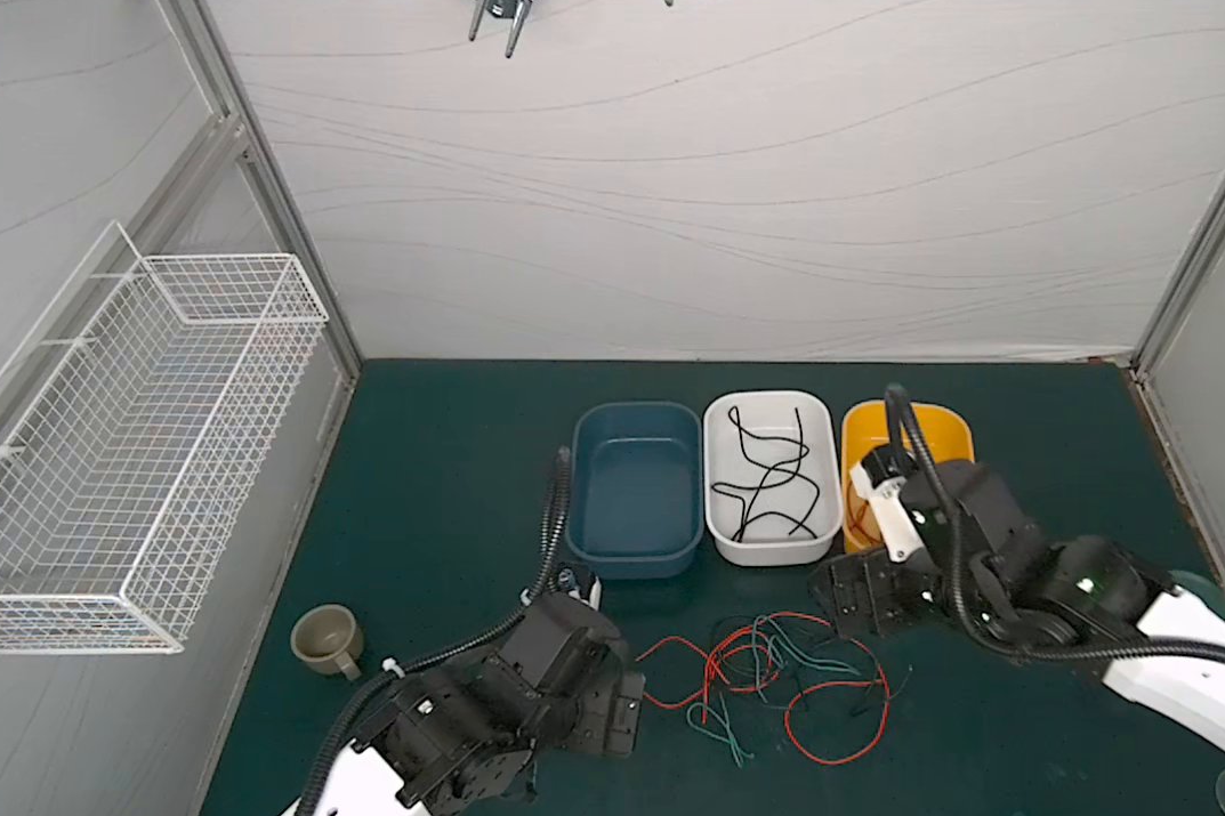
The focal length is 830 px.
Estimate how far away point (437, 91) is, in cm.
94.1
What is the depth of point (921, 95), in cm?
95.5
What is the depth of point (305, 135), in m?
0.98
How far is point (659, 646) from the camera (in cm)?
93.7
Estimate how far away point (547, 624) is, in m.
0.57
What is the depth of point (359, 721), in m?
0.51
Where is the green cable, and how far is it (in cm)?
(715, 725), 88.5 cm
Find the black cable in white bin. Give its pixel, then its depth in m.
(790, 471), 1.094 m
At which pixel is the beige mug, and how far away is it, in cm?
(325, 638), 93.0 cm
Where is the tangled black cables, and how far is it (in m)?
(702, 770), 0.862 m
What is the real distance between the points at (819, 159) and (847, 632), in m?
0.59
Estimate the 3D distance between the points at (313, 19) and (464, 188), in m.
0.23
